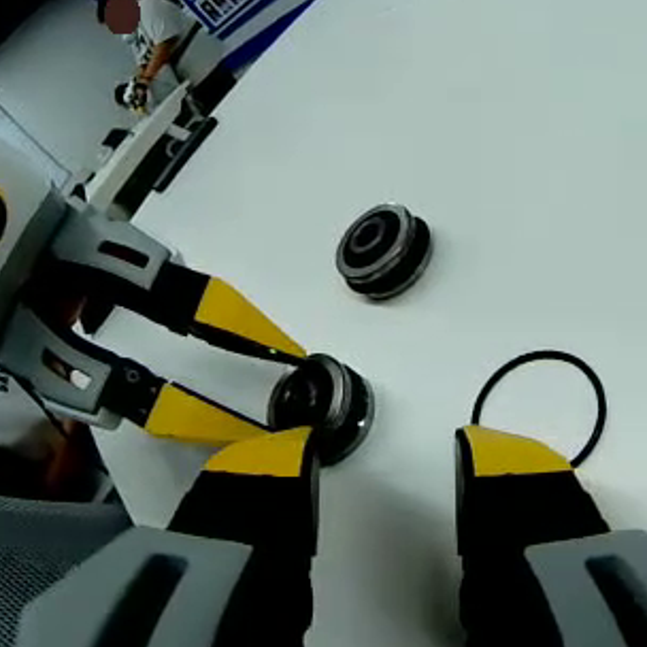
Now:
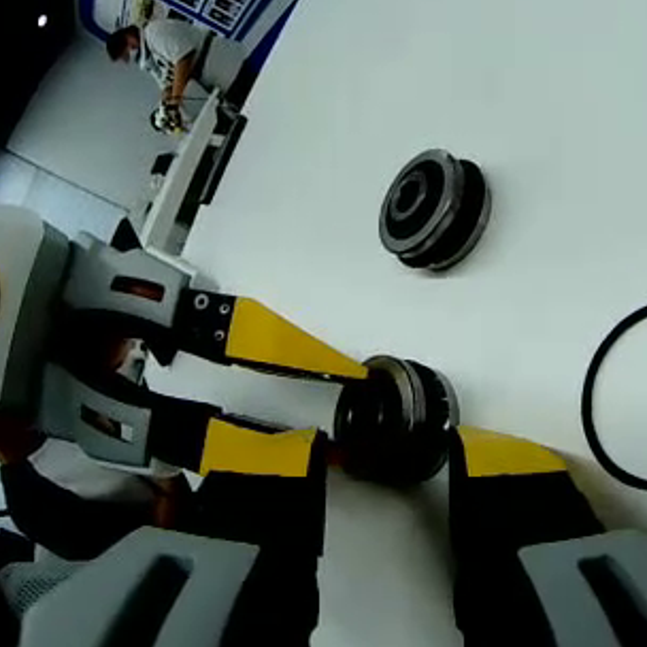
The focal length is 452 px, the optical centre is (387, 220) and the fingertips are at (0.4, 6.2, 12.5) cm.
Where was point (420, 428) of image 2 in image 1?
[346, 414]
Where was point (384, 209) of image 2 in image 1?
[343, 241]
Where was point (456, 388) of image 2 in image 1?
[376, 394]
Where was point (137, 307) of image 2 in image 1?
[120, 269]
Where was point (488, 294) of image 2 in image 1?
[415, 325]
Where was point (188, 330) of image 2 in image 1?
[162, 296]
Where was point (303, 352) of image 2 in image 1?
[261, 330]
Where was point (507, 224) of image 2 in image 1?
[442, 275]
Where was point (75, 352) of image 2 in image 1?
[45, 300]
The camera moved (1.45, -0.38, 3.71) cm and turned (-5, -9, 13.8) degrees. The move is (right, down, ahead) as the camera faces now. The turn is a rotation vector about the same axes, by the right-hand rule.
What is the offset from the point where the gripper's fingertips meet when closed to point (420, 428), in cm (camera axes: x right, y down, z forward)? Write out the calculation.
Same point in image 1: (346, 414)
Lens distortion: large, but it has little effect on this depth
Corrected for the turn = (346, 414) rotated by (5, 9, -13.8) degrees = (458, 366)
Parallax in y = 366 - 428 = -62 px
Pixels from centre = 366 - 220 = 146 px
Depth = (focal length × move down - pixels from centre × move ahead) / parallax = (452 × (-0.38) - 146 × 3.71) / (-62) = (-171.76 - 541.66) / (-62) = -713.42 / (-62) = 11.5 cm
Right of the camera ≈ 0.9 cm
Down from the camera ≈ 5.7 cm
From the fingertips = (right, down, depth) - fingertips = (0.9, 5.7, 11.5) - (0.4, 6.2, 12.5) = (0.5, -0.5, -1.0) cm
Is that point where the fingertips would close? yes
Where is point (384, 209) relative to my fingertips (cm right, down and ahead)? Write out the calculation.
Same point in image 1: (343, 241)
Lens distortion: small
Corrected for the turn = (343, 241) rotated by (5, 9, -13.8) degrees = (415, 203)
Parallax in x = 415 - 384 = 31 px
Pixels from centre = 415 - 387 = 28 px
Depth = (focal length × move right - pixels from centre × move ahead) / parallax = (452 × 1.45 - 28 × 3.71) / 31 = (655.4 - 103.88) / 31 = 551.52 / 31 = 17.8 cm
Right of the camera = (x - centre x) × depth / focal length = (384 - 387) × 17.8 / 452 = -0.1 cm
Down from the camera = (y - centre y) × depth / focal length = (209 - 220) × 17.8 / 452 = -0.4 cm
From the fingertips = (right, down, depth) - fingertips = (-0.1, -0.4, 17.8) - (0.4, 6.2, 12.5) = (-0.5, -6.6, 5.3) cm
Is that point where the fingertips would close? no
